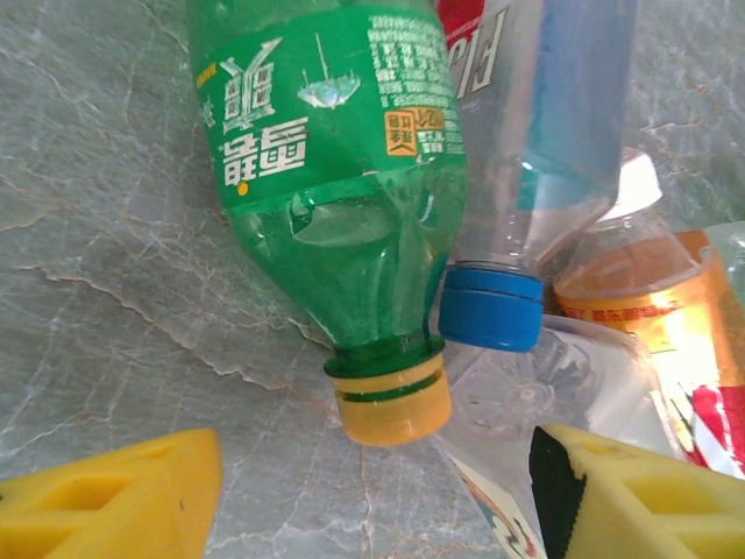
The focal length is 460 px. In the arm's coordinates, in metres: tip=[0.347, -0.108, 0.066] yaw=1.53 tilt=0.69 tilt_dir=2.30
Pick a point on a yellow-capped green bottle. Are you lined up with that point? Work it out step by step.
Yellow-capped green bottle: at (326, 175)
Where the gripper would land if lowered vertically: (285, 395)
Error right in the image ≈ -0.009 m (measured parallel to the ground, though from here the point appears right of the landing spot)
Error up in the image ≈ 0.056 m
Image right, in the arm's axes = (cos(yaw), sin(yaw)) = (cos(1.53), sin(1.53)) = (0.041, 0.999)
Image up, in the arm's axes = (-sin(yaw), cos(yaw)) = (-0.999, 0.041)
Move = error right * image right + error up * image up = -0.009 * (0.041, 0.999) + 0.056 * (-0.999, 0.041) = (-0.056, -0.007) m
New position = tip + move = (0.347, -0.108) + (-0.056, -0.007) = (0.291, -0.115) m
Length of the move = sqrt((-0.056)^2 + (-0.007)^2) = 0.056 m
Lined up (within 0.02 m)? 0.056 >= 0.02, so no
